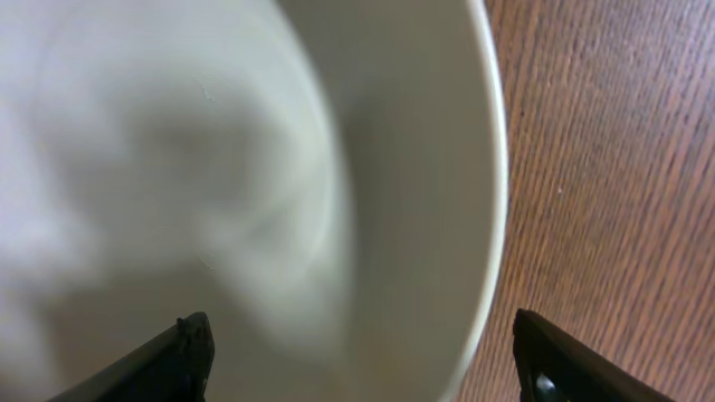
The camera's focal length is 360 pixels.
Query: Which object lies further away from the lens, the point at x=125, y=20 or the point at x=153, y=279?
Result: The point at x=153, y=279 is more distant.
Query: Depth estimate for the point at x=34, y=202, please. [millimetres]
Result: About 141mm from the camera.
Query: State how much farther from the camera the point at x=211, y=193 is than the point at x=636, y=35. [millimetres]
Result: Depth difference is 39mm.
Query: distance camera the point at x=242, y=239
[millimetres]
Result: The point at x=242, y=239 sits about 129mm away.
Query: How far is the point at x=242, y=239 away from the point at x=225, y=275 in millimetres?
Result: Roughly 17mm in a straight line.
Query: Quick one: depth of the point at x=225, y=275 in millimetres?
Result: Maybe 135mm.
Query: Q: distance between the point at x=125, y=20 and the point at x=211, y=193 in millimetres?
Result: Best guess: 62mm.
